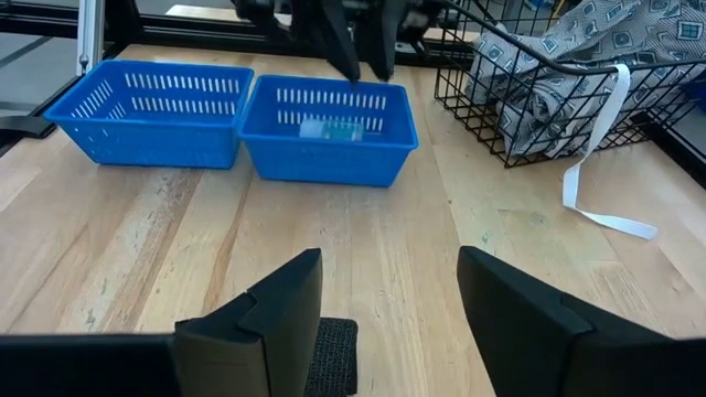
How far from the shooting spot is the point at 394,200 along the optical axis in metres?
0.333

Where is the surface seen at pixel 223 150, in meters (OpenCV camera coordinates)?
(-0.118, -0.046, 0.321)

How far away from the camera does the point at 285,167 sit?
31.9cm

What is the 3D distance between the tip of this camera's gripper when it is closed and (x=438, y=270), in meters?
0.184

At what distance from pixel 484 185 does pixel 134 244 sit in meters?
0.317

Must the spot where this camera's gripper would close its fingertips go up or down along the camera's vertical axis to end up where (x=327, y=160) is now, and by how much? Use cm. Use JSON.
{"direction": "up", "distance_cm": 5.4}

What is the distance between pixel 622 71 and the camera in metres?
0.285

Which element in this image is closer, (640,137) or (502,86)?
(502,86)

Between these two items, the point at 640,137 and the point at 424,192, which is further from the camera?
the point at 640,137

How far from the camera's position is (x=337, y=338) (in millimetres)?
204

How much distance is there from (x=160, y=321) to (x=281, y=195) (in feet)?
0.456

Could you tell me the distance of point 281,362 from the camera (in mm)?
68

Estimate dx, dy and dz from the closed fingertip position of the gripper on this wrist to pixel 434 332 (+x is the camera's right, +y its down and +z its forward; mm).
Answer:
(44, 71, 135)

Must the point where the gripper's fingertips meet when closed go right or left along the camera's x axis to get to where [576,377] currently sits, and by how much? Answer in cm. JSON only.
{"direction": "right", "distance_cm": 2.5}

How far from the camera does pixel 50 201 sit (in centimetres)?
29.4

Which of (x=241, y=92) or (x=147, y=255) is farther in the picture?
(x=241, y=92)

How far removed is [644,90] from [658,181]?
113 mm

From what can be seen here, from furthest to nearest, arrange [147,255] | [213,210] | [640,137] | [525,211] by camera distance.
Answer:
1. [640,137]
2. [525,211]
3. [213,210]
4. [147,255]

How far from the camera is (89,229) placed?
0.912 feet

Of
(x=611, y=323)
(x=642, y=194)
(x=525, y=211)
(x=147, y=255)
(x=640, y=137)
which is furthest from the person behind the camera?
(x=640, y=137)

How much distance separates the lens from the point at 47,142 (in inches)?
13.65

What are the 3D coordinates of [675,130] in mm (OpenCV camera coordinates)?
(391, -86, 431)

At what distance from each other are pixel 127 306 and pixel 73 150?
7.87 inches

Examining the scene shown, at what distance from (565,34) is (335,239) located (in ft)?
1.173

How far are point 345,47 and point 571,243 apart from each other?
0.255 meters

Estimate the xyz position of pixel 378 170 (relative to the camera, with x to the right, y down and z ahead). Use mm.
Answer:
(22, -28, 324)

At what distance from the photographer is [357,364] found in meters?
0.224
